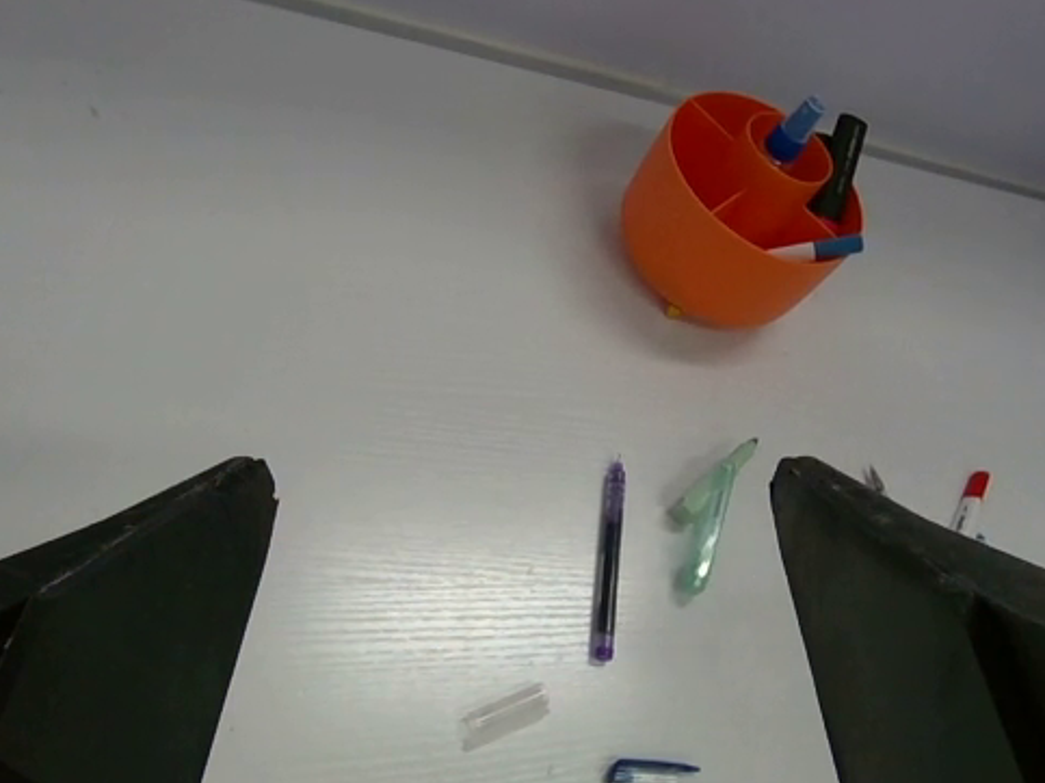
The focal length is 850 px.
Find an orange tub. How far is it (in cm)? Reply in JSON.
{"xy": [708, 200], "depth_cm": 55.3}
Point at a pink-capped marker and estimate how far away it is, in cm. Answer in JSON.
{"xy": [968, 513], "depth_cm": 58.6}
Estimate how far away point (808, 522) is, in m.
0.134
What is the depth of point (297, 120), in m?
0.542
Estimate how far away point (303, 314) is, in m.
0.468
